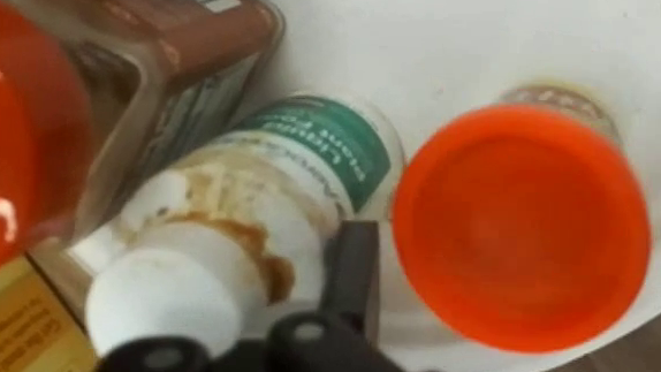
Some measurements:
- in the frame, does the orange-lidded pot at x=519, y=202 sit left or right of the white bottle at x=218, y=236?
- right
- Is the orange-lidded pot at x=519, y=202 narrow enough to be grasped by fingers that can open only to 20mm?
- nope
